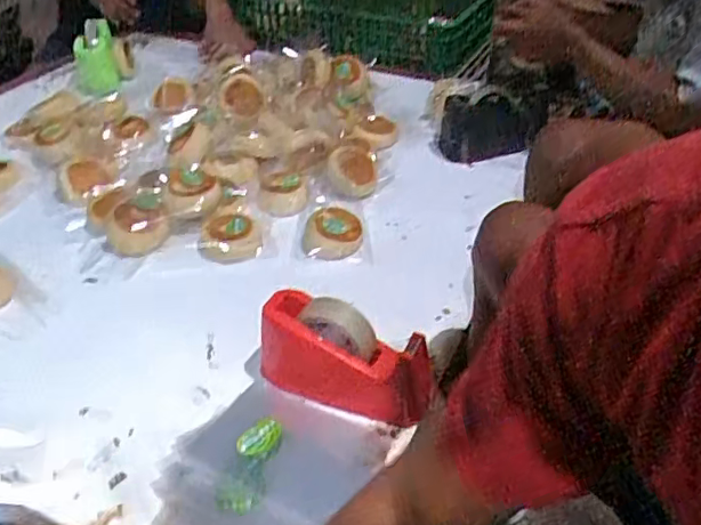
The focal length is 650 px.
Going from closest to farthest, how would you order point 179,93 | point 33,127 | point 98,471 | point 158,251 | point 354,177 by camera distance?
point 98,471, point 158,251, point 354,177, point 33,127, point 179,93

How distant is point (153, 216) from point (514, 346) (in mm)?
570

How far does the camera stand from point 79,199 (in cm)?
118.1

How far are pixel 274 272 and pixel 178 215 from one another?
7.10 inches

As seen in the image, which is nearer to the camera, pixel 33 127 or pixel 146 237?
pixel 146 237

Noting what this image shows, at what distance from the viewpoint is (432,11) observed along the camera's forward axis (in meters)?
1.649

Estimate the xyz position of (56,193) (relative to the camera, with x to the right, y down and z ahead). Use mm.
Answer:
(-534, -126, 1189)

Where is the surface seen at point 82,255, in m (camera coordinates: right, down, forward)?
(-0.413, -0.011, 1.008)

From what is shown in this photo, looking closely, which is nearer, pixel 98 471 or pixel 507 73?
pixel 98 471

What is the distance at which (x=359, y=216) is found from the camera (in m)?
1.058

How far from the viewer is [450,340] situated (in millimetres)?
865

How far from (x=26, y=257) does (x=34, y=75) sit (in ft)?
3.490

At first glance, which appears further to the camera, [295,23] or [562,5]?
[295,23]

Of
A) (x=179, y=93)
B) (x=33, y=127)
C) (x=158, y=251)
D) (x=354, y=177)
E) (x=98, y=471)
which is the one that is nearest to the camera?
(x=98, y=471)

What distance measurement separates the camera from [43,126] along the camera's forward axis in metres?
1.292

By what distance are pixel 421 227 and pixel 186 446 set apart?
53.7 cm

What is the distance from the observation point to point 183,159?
1171 millimetres

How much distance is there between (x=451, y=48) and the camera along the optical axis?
1682mm

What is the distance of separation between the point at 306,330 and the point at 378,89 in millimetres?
841

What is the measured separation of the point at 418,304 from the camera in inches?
38.41

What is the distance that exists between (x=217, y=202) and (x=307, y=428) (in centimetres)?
45.1

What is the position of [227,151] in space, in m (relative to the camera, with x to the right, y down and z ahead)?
(-0.221, -0.200, 1.176)

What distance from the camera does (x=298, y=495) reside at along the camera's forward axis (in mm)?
678
